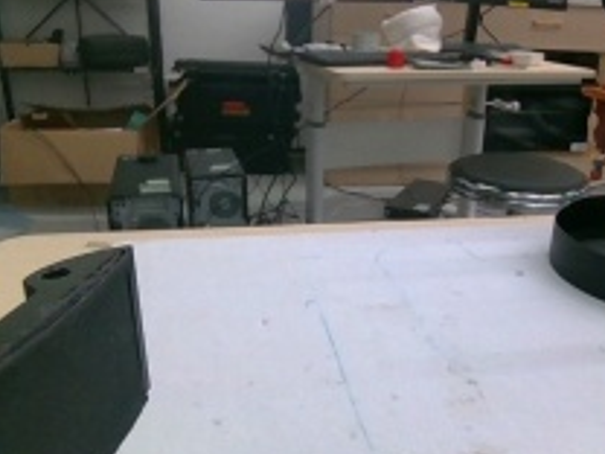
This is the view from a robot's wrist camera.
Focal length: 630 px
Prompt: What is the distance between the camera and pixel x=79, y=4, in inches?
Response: Pixel x=79, y=4 sits about 119.4 in away.

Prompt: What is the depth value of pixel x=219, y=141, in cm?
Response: Roughly 290.7 cm from the viewpoint.

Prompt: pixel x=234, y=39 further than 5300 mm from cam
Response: no

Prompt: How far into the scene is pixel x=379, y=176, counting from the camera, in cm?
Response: Somewhere near 275.3 cm.

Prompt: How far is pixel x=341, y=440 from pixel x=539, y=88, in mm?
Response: roughly 2831 mm

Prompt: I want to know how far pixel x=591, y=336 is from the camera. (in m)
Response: Looks like 0.336 m.

